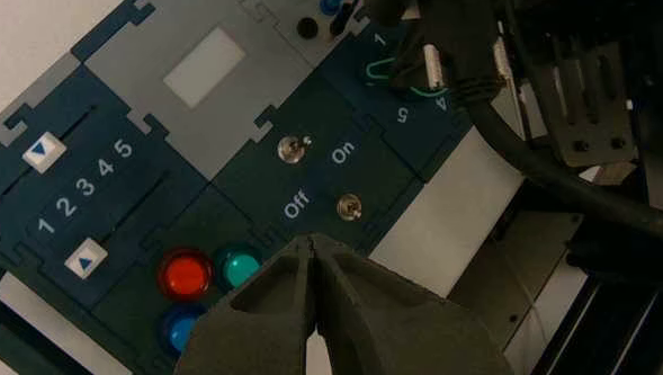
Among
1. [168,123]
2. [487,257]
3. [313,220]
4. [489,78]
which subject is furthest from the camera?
[487,257]

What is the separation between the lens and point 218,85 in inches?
11.52

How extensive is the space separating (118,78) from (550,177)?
9.04 inches

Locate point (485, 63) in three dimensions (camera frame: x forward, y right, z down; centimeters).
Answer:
(14.7, 4.5, -3.7)

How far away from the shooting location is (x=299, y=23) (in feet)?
1.02

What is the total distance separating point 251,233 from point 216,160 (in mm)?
50

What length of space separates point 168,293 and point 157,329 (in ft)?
0.07

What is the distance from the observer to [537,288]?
593 millimetres

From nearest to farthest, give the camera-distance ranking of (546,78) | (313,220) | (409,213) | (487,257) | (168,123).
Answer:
(546,78)
(168,123)
(313,220)
(409,213)
(487,257)

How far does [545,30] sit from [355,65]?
14.0cm

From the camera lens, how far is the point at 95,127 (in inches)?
10.46

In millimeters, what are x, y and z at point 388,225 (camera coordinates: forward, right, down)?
(335, 38, 25)

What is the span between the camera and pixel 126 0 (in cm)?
27.3

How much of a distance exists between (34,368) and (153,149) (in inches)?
5.39

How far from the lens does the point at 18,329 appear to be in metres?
0.26

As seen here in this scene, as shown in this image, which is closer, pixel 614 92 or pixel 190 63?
pixel 614 92

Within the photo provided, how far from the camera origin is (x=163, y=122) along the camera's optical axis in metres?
0.28

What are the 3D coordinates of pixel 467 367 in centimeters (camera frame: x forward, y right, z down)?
(7.5, 2.0, 2.6)

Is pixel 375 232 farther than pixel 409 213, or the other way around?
pixel 409 213

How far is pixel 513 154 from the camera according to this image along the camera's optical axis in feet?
0.52

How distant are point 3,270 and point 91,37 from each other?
14.1cm

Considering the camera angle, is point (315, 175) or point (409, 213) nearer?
point (315, 175)

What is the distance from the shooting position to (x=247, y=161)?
299 millimetres
